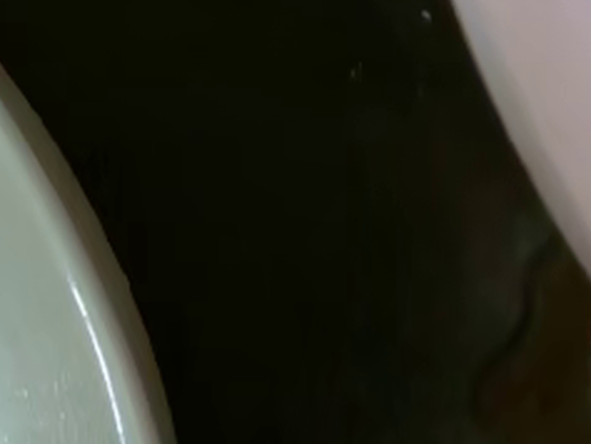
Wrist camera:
What's the z-distance of point (230, 290) from the camera? (Unit: centimetres)

9.0 cm

Measure point (230, 290) to point (215, 178), straight line. (Unit: centimetres)

1.3 cm

From where this photo was taken, how far away is point (48, 210)? (Unit: centimetres)

8.9 cm

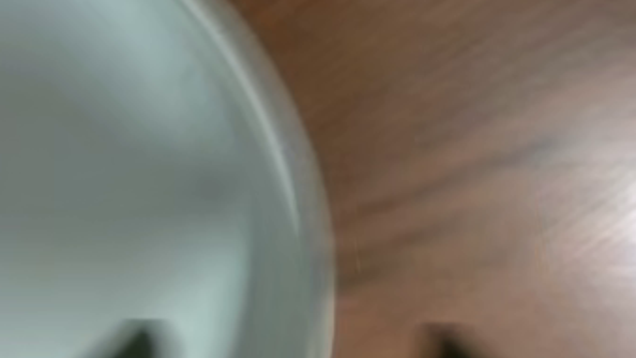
What's the z-distance of point (635, 244) from the camera? (Unit: centimetres)

15.5 cm

Measure point (483, 150) to point (430, 223), straight line. (Unit: centimetres)

2.2 cm

From where this photo was taken, how far away is point (408, 81)? (Unit: centimetres)

14.3 cm

